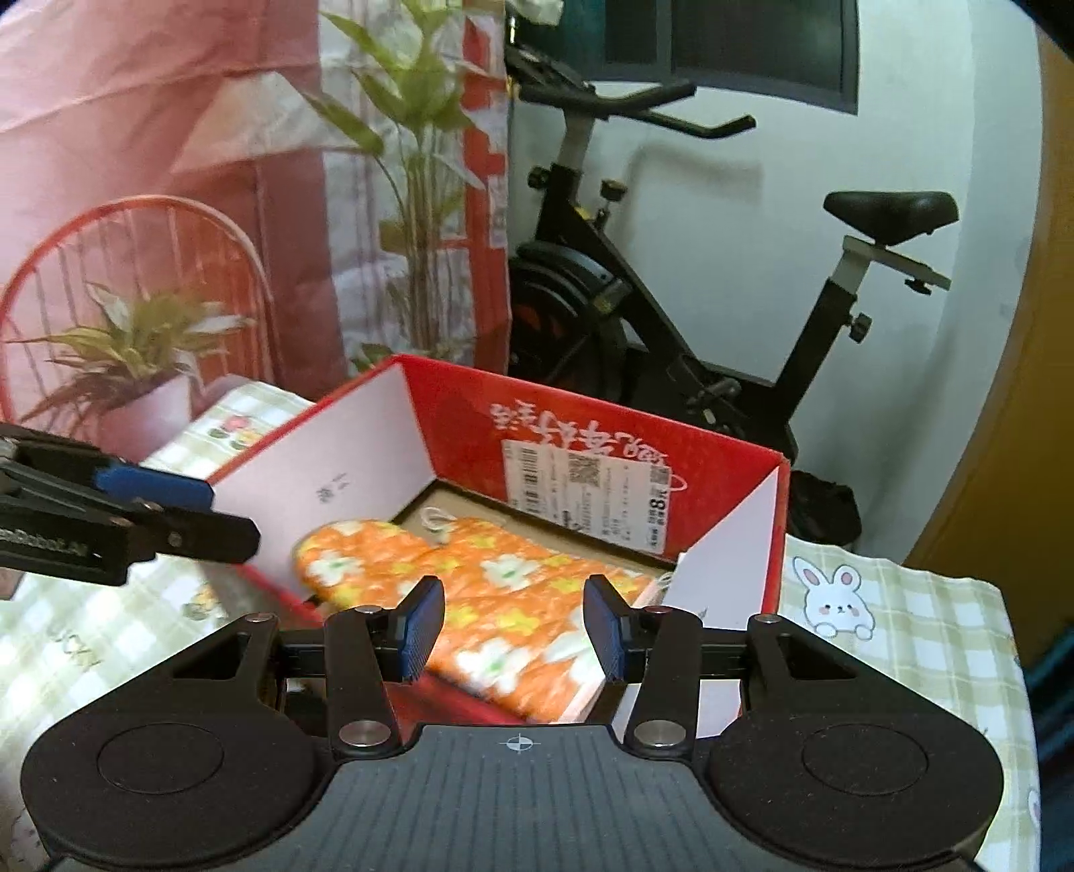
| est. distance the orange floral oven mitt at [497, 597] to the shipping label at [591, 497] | 122 millimetres |
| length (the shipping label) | 131 millimetres |
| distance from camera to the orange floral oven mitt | 281 millimetres |
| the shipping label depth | 369 millimetres |
